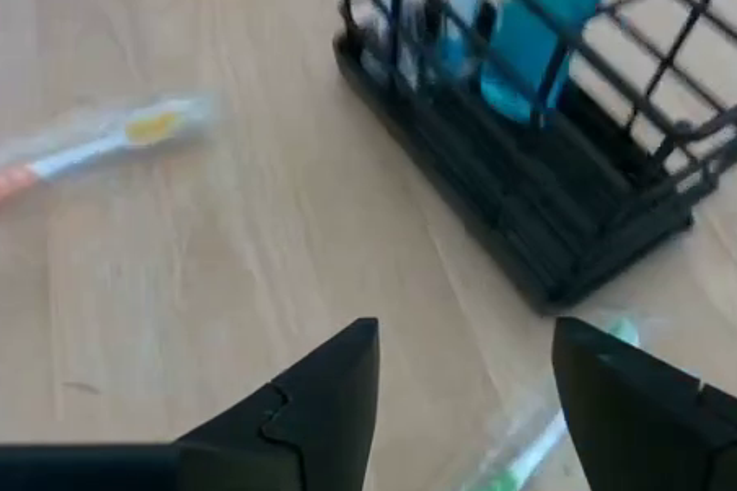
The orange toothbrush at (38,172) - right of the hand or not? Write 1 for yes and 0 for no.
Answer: 0
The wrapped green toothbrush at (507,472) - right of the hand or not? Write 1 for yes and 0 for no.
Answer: 1
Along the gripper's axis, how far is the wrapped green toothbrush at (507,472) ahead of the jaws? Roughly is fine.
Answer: 4 centimetres
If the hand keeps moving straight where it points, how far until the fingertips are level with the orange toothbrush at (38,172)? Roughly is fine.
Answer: 11 centimetres
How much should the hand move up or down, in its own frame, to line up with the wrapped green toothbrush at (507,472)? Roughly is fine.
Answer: 7 centimetres down
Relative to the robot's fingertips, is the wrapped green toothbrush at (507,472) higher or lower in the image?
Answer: lower
